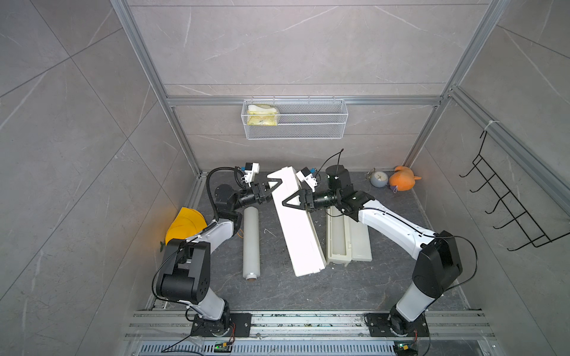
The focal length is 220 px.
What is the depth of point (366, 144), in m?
1.132
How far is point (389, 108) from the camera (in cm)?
98.2
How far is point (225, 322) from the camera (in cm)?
67.0
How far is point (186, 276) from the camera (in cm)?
46.6
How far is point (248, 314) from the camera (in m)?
0.775
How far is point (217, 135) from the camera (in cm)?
109.3
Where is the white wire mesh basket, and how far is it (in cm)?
(273, 119), 87.8 cm
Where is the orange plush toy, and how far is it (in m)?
(403, 178), 1.090 m
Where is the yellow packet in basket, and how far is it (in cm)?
(266, 115), 88.3 cm
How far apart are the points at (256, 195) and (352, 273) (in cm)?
51.3
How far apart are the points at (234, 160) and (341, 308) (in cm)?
88.3
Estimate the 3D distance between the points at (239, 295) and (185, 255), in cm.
40.2
